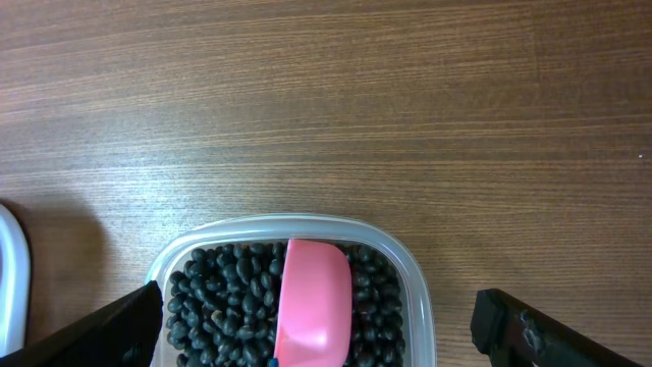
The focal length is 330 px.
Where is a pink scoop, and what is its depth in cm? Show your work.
Position in the image: (313, 332)
Endpoints: (279, 302), (350, 309)
Apparent size = sqrt((350 - 279)^2 + (309 - 302)^2) = 71 px
Physical size: about 3.4 cm
Distance from the camera = focal length * physical size / apparent size = 330 * 3.4 / 71 = 15.8 cm
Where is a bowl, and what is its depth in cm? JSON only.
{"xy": [272, 227], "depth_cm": 18.0}
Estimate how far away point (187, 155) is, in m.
0.281
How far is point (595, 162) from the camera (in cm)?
21.4
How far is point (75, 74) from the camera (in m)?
0.321
